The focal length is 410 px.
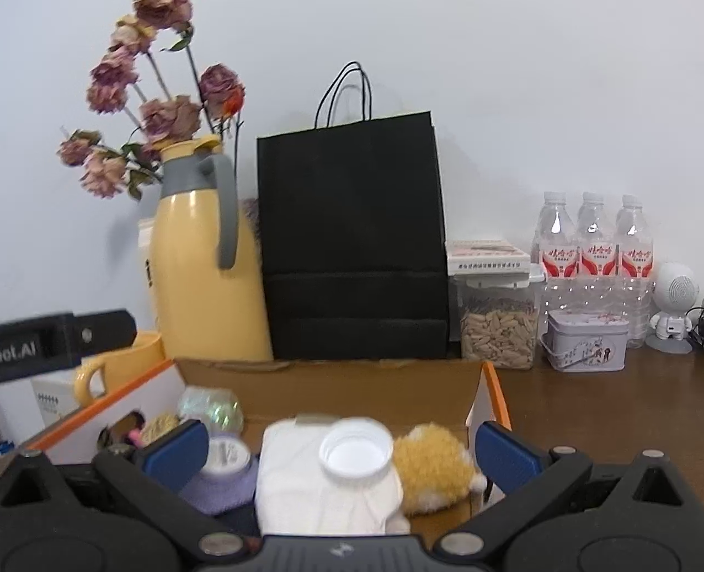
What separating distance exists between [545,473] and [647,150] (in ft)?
2.13

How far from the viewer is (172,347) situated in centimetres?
46.2

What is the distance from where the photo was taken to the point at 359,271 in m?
0.54

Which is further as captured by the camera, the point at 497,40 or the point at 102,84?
the point at 497,40

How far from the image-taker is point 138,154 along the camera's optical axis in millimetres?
569

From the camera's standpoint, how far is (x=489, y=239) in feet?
1.96

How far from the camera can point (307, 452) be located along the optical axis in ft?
0.74

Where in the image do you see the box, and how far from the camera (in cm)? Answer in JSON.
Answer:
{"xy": [331, 376], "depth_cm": 37.7}

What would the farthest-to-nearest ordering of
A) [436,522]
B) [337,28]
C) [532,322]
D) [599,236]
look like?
[337,28] → [599,236] → [532,322] → [436,522]

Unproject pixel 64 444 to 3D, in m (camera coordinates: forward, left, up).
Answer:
(0.249, 0.230, -0.120)

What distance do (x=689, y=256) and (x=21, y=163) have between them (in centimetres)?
154.6

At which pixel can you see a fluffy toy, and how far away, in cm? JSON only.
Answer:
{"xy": [436, 472], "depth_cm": 23.2}

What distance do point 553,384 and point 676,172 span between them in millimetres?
416

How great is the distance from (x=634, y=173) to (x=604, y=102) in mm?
119

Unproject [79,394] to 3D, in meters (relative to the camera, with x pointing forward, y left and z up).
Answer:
(0.401, 0.328, -0.122)

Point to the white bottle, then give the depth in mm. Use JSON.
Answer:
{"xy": [331, 481], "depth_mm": 204}

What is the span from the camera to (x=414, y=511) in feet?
0.76

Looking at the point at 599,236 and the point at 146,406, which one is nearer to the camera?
the point at 146,406

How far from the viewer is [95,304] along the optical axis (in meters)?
0.84

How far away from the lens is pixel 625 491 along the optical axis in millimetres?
60
